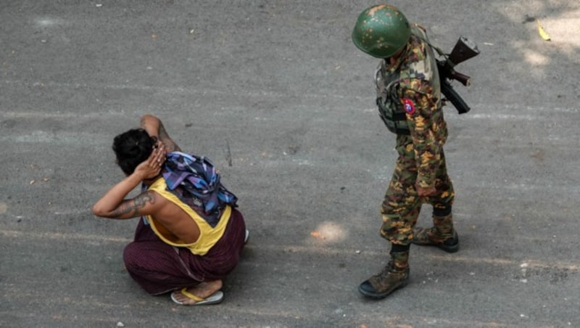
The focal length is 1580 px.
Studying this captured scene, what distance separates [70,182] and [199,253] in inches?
100.0

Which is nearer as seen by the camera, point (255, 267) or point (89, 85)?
point (255, 267)

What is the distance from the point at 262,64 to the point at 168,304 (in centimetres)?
447

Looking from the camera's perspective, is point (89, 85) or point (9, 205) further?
point (89, 85)

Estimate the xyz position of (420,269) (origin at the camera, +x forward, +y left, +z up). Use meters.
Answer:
(9.95, -0.82, -0.66)

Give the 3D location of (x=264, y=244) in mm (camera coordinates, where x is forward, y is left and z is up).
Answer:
(10500, 171, -533)

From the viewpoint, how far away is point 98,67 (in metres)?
13.9

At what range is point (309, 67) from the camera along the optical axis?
44.8 feet

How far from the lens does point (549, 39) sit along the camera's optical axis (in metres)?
13.8

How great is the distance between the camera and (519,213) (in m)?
10.6

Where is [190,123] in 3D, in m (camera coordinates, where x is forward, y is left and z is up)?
(12.56, 0.79, 0.32)

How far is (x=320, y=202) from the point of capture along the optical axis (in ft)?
36.1

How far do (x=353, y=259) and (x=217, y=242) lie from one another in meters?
1.16

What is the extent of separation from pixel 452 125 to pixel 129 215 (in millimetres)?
4039

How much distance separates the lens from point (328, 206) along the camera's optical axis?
10953mm

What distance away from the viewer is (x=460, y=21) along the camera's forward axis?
1445 cm

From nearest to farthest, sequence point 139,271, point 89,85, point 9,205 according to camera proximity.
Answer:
point 139,271 → point 9,205 → point 89,85

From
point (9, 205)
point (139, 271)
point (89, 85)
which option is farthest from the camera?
point (89, 85)

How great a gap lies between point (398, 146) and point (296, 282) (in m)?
1.42

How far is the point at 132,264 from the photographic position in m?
9.40

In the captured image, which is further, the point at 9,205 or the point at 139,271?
the point at 9,205

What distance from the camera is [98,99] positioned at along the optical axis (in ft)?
43.2

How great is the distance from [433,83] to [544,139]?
363cm
